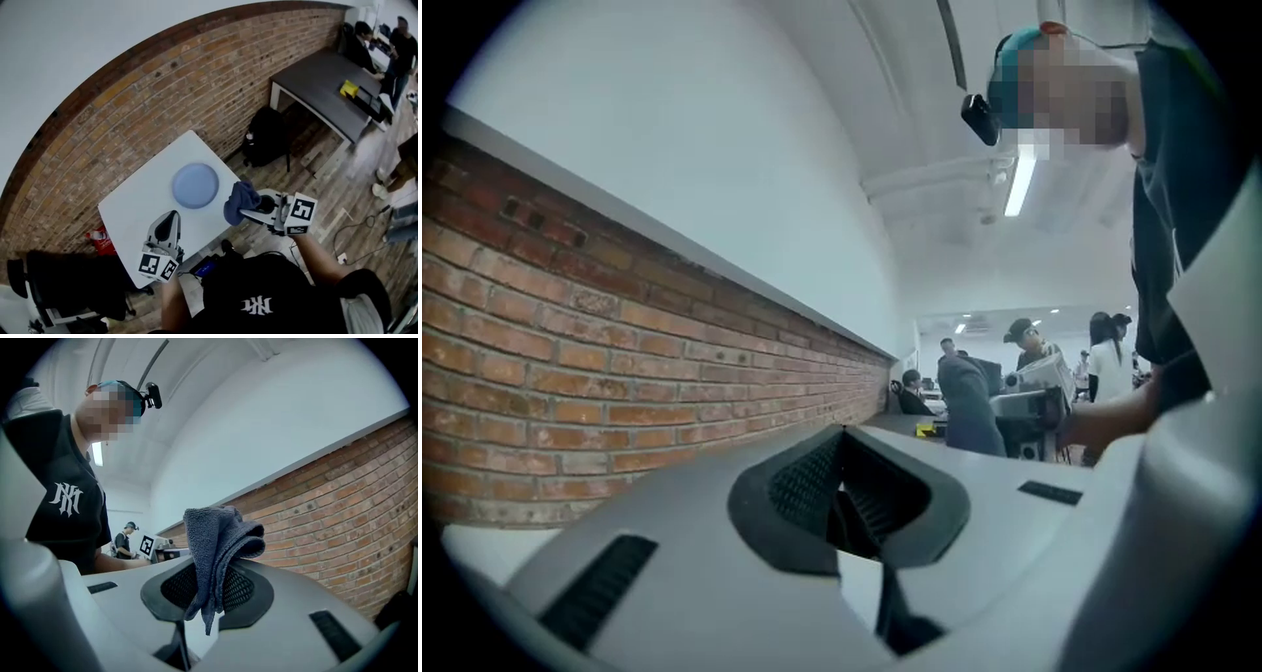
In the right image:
- the cloth @ (x=967, y=408) distance from pixel (x=865, y=370): 163.4 centimeters.
- the cloth @ (x=967, y=408) z distance from camera: 16.8 centimeters.
- measured depth of pixel (x=865, y=370): 177.7 centimeters.
- pixel (x=961, y=259) distance from lens: 269.7 centimeters.
